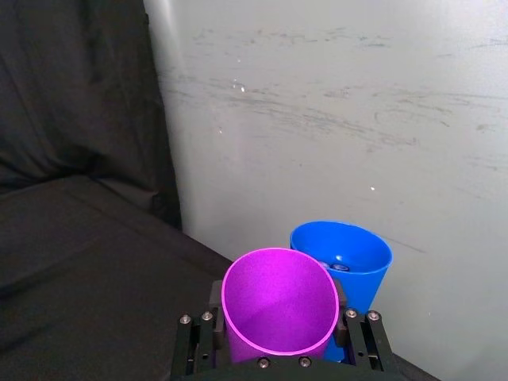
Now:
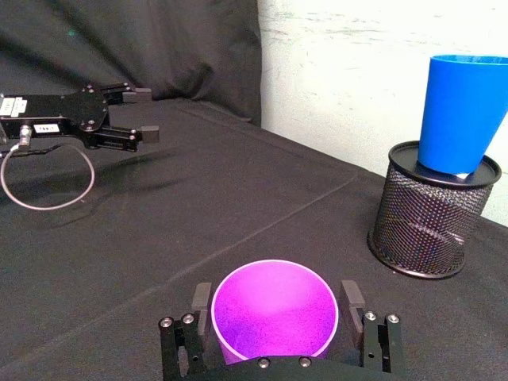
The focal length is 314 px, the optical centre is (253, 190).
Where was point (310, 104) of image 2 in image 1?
[224, 168]
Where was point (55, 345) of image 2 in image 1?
out of view
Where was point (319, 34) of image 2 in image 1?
[223, 100]
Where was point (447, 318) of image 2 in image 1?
out of view
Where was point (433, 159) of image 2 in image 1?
hidden
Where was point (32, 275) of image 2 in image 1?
out of view
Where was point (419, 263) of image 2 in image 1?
out of view
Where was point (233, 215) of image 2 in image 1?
out of view
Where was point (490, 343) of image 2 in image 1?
out of view
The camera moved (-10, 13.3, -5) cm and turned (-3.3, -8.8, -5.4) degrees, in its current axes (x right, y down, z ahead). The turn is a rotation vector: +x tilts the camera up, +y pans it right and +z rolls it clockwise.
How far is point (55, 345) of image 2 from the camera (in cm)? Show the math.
Same point in image 1: out of view, so can't triangulate
Depth by eye ≈ 22.6 cm
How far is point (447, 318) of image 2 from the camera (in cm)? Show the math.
Same point in image 1: out of view, so can't triangulate
Depth by eye ≈ 24.2 cm
